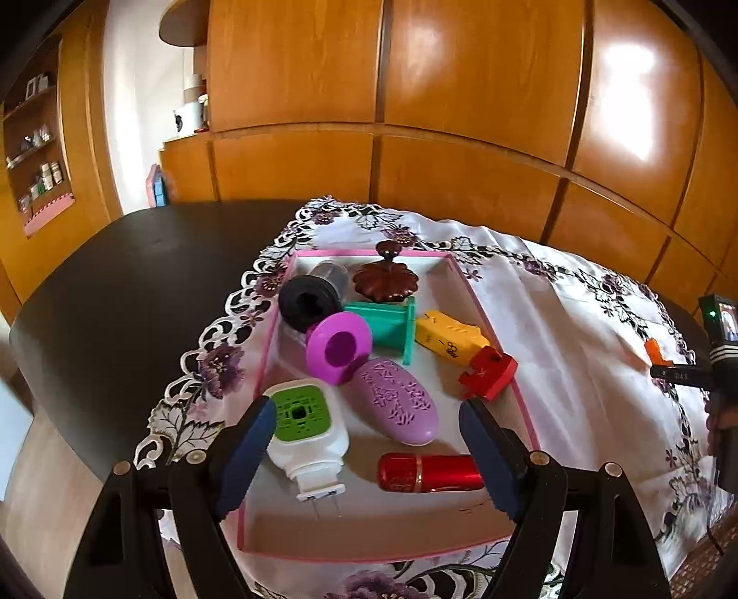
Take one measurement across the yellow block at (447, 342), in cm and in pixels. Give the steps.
Physical size ~ 3.3 cm
Endpoints: (441, 355), (458, 321)
Size in the image = sqrt((458 - 441)**2 + (355 - 321)**2) = 38 px
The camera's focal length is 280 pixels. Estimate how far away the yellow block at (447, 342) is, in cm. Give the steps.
Depth = focal length * physical size / size in the image = 280 * 3.3 / 38 = 24.3 cm
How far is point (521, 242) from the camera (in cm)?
45.7
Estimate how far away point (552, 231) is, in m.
0.50
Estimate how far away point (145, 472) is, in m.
0.06
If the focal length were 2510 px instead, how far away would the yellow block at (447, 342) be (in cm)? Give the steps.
Depth = focal length * physical size / size in the image = 2510 * 3.3 / 38 = 218.0 cm
